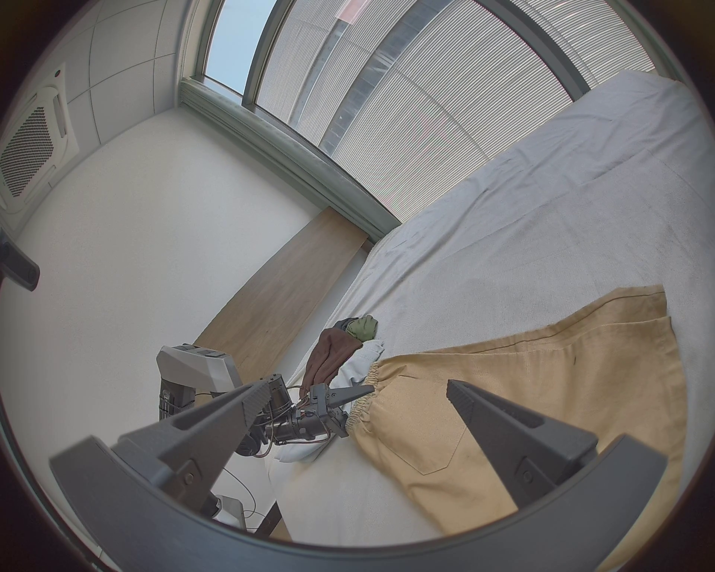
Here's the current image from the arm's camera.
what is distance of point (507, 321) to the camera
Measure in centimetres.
Looks like 23.8 centimetres.
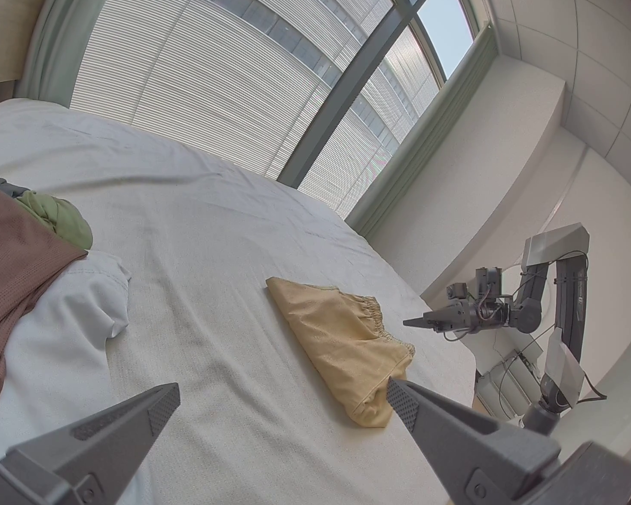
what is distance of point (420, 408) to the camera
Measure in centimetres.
Looks like 6.8 centimetres.
